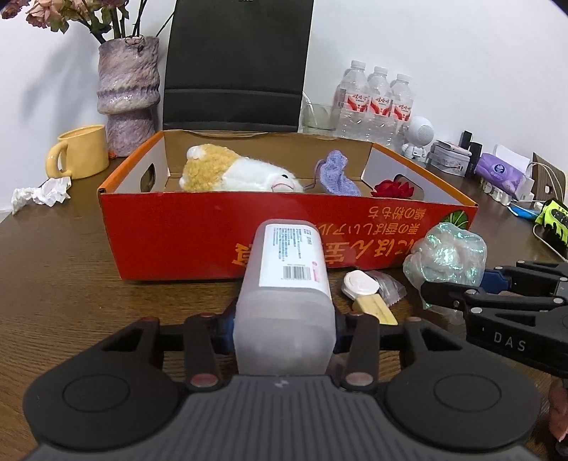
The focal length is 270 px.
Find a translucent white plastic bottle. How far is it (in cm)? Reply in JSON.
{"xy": [284, 317], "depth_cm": 9.6}
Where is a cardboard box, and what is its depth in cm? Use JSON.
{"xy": [164, 232], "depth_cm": 15.4}
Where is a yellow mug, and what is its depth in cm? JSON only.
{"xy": [81, 149], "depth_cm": 32.2}
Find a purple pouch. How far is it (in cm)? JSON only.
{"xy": [492, 168], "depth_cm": 50.2}
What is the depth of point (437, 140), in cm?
64.1
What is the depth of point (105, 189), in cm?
13.7
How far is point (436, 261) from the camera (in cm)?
17.2
